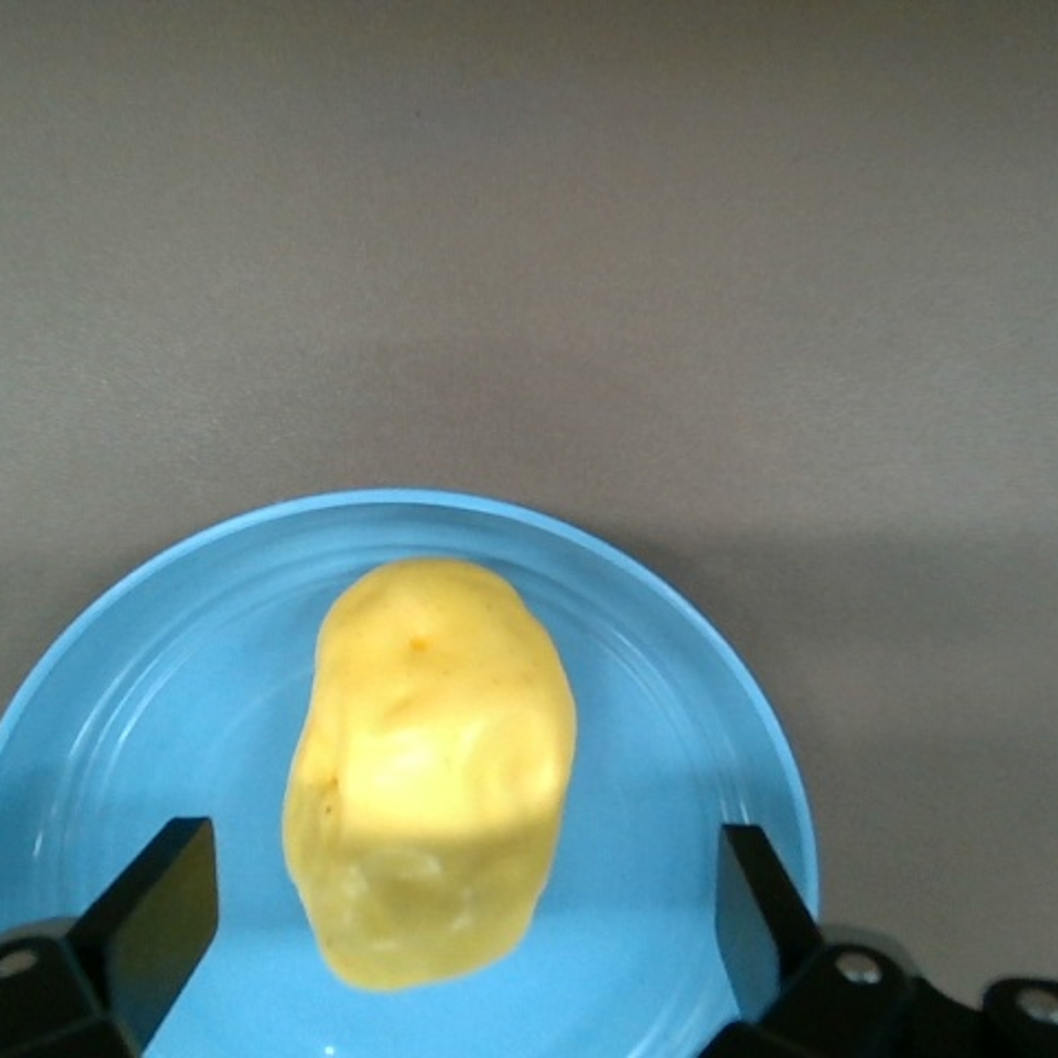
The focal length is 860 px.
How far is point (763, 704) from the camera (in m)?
0.203
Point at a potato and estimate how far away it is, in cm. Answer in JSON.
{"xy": [433, 759], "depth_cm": 16.7}
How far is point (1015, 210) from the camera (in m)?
0.223
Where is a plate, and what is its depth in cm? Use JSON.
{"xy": [159, 710], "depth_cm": 20.6}
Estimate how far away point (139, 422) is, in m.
0.213
